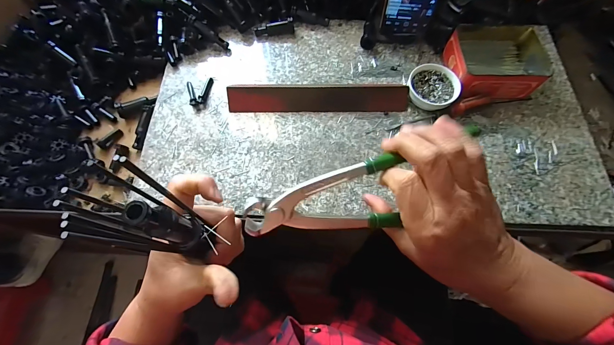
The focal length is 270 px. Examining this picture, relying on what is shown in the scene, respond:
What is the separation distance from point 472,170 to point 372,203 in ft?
0.278

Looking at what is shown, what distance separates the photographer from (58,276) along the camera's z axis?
1.060 metres

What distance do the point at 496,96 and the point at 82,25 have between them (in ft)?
2.097

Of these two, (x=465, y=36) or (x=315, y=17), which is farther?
(x=315, y=17)

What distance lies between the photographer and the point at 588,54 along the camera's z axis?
491 mm

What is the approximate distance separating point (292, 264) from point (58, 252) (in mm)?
892

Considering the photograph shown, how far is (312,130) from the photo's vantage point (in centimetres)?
39.4

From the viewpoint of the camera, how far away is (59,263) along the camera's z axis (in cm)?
104.9

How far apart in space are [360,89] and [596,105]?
1.373ft

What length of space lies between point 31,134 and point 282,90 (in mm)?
356

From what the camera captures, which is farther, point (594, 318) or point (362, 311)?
point (362, 311)

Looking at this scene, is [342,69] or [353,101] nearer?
[353,101]

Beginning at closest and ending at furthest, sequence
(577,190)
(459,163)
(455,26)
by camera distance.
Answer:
(459,163) → (577,190) → (455,26)

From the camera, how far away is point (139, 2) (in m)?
0.434

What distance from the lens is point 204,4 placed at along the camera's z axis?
1.441 feet

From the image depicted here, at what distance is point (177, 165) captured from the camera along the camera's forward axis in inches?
14.61

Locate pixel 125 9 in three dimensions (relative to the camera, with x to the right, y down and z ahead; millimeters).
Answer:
(-283, -254, 424)

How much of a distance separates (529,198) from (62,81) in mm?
705

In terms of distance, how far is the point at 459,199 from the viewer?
0.185 m

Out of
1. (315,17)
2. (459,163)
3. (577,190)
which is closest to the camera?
(459,163)

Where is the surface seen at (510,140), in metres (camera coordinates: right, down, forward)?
(0.293, -0.046, 0.391)

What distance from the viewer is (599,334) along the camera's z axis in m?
0.189

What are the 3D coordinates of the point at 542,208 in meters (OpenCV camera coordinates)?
(0.307, 0.047, 0.354)
